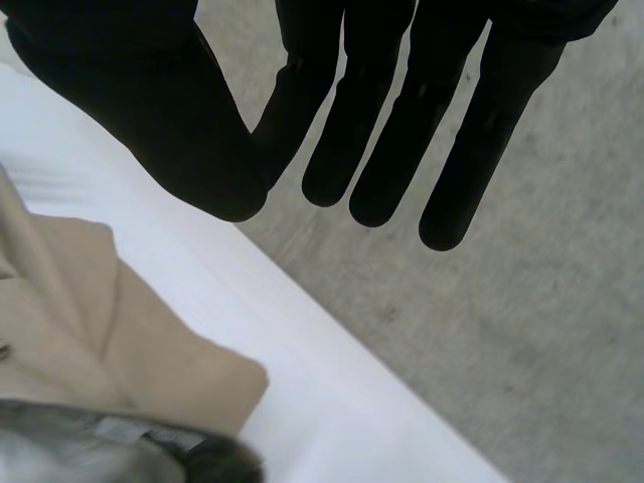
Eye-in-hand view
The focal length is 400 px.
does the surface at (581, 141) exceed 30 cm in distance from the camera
Yes.
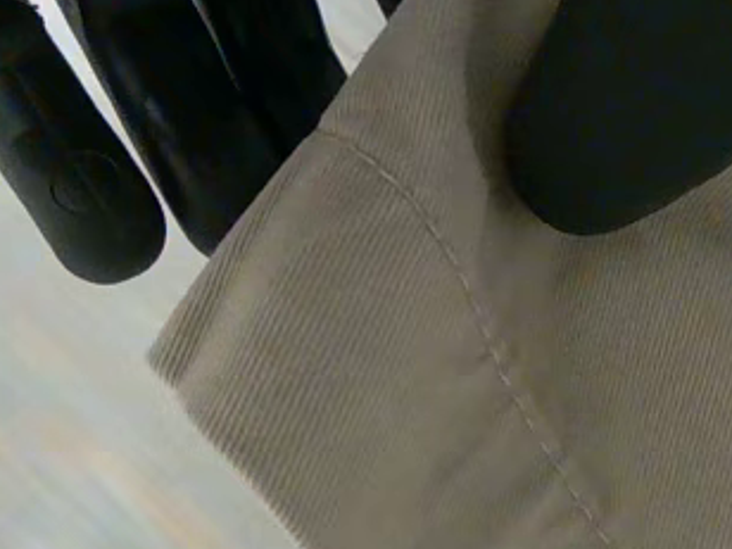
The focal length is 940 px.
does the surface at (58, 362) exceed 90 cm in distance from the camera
No.
